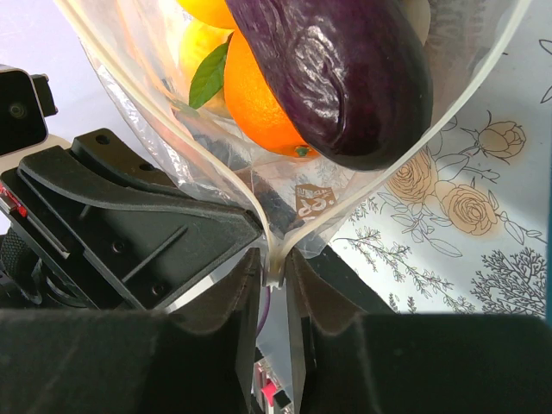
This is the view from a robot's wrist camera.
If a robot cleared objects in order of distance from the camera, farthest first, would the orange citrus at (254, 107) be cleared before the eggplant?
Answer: yes
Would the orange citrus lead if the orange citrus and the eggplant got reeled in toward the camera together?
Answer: no
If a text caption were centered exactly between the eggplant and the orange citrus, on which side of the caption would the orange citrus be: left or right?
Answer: left
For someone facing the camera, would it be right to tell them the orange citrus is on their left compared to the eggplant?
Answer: no
